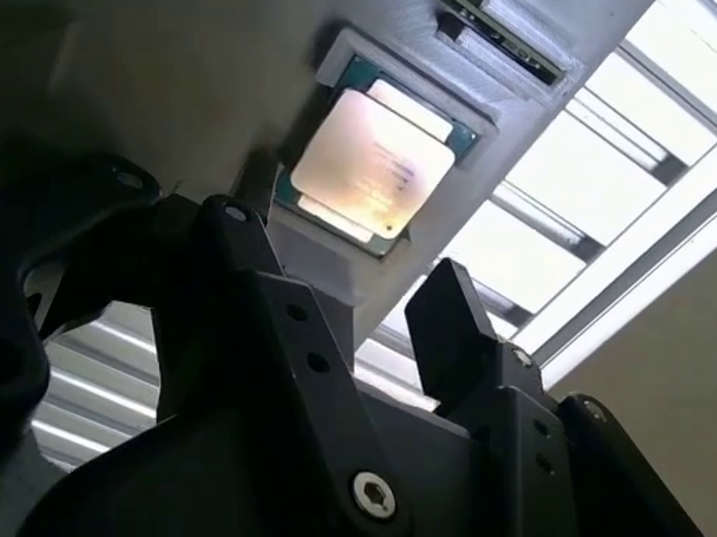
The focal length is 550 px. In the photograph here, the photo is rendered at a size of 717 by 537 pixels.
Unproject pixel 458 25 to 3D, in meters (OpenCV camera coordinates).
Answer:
(0.027, -0.065, 0.145)

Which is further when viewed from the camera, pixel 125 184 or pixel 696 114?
pixel 696 114

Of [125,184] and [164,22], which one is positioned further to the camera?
[164,22]

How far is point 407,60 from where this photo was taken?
16.7 cm

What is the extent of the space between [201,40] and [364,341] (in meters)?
0.137

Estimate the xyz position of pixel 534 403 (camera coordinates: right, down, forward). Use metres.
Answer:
(0.032, 0.025, 0.102)

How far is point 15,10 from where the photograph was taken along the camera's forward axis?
6.11 inches

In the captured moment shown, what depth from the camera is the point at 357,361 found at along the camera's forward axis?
0.813ft

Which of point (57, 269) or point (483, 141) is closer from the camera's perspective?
point (57, 269)

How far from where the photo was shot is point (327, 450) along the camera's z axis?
64 millimetres

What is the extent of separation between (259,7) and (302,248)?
8.4cm

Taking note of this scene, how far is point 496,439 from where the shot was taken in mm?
92

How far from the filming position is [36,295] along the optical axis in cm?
7.8

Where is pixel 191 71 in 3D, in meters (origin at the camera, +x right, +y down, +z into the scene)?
(-0.052, -0.062, 0.167)

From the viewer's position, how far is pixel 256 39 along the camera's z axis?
0.162m

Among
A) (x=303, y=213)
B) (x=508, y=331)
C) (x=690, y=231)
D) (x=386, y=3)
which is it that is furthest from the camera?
(x=508, y=331)

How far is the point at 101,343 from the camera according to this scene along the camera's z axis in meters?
0.237

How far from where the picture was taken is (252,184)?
18.2cm

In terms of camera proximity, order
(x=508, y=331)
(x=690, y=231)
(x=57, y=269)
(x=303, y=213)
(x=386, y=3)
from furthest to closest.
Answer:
(x=508, y=331), (x=690, y=231), (x=303, y=213), (x=386, y=3), (x=57, y=269)

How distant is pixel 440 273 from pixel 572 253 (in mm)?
91

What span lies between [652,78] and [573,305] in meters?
0.093

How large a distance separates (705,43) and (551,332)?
12.2cm
